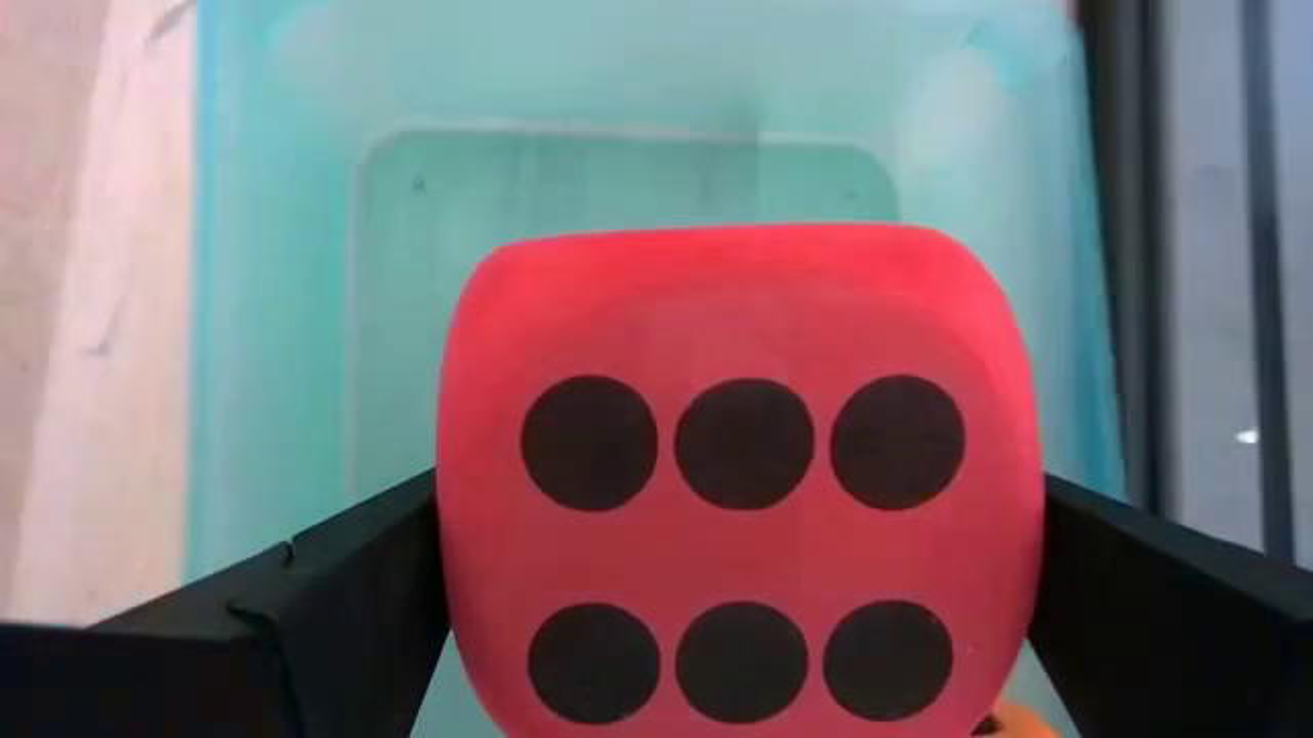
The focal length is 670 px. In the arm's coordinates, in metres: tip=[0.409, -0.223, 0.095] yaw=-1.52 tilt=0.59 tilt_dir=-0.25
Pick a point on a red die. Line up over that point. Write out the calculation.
Red die: pixel (741, 493)
Going straight down, the gripper lands at: (724, 486)
Error right in the picture ≈ -0.006 m (measured in the arm's xy plane; from this camera angle, the point appears right of the landing spot)
Error up in the picture ≈ -0.002 m
Picture right, in the arm's axes = (cos(yaw), sin(yaw)) = (cos(-1.52), sin(-1.52)) = (0.051, -0.999)
Picture up, in the arm's axes = (-sin(yaw), cos(yaw)) = (0.999, 0.051)
Move = error right × picture right + error up × picture up = -0.006 × (0.051, -0.999) + (-0.002) × (0.999, 0.051) = (-0.002, 0.006) m
Target = tip + move = (0.409, -0.223) + (-0.002, 0.006) = (0.407, -0.217) m
Length of the move = √((-0.002)² + 0.006²) = 0.006 m
Lined up to begin with (within 0.02 m)? 0.006 < 0.02, so yes
